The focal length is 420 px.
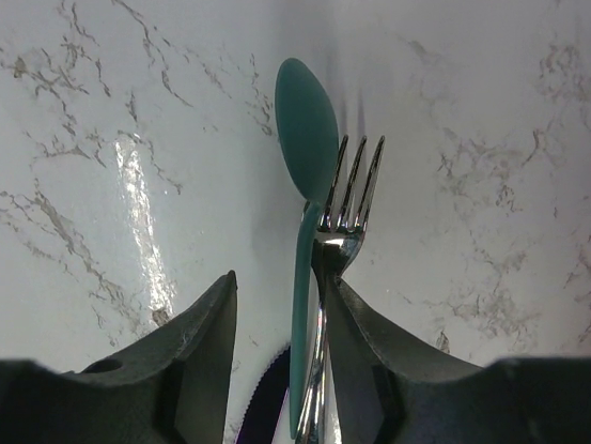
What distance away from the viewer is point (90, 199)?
16.2 cm

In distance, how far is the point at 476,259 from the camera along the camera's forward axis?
18.1 cm

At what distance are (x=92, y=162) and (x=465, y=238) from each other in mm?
153

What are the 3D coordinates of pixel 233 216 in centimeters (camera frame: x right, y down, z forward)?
(-2.5, -0.2, 16.8)

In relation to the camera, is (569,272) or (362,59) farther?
(569,272)

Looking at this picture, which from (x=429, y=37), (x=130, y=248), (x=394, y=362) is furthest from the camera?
(x=130, y=248)

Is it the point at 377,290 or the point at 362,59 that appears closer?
the point at 362,59

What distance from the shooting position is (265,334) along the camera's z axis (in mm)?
188

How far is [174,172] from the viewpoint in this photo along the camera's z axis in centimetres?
16.0

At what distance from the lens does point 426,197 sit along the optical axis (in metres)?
0.170

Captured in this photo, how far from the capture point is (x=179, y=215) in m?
0.167

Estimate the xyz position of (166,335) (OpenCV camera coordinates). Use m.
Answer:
(-0.029, 0.025, 0.092)

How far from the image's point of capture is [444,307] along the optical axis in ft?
0.618

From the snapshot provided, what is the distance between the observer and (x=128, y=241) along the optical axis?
0.169m

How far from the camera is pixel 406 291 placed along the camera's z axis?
0.184 meters

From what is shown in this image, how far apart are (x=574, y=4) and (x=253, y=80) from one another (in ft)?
0.378

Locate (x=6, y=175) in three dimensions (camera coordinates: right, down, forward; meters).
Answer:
(-0.111, -0.018, 0.157)

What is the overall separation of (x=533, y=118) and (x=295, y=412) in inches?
6.48

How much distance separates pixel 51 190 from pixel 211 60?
3.16 inches

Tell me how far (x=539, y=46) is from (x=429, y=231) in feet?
0.256

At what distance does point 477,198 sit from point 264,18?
0.107 m

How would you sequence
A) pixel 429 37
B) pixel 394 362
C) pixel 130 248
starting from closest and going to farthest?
pixel 394 362 < pixel 429 37 < pixel 130 248

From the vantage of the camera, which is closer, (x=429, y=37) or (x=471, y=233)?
(x=429, y=37)
